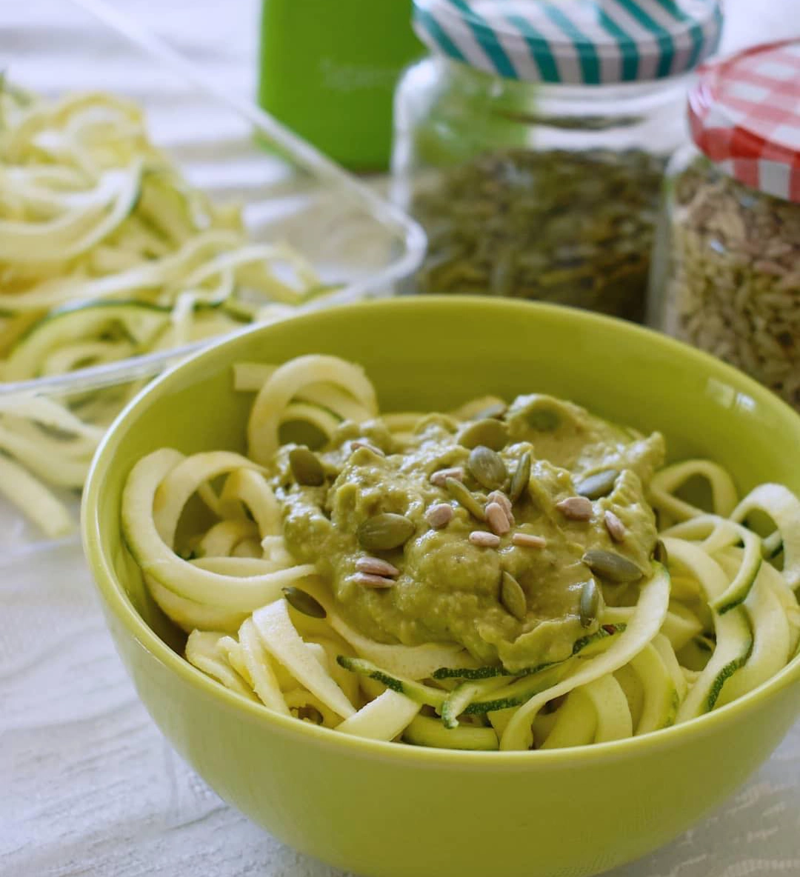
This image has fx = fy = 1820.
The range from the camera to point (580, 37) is 0.463 m.
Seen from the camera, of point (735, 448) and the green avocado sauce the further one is point (735, 448).
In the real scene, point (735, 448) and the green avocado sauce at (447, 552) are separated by 0.089 m, point to point.
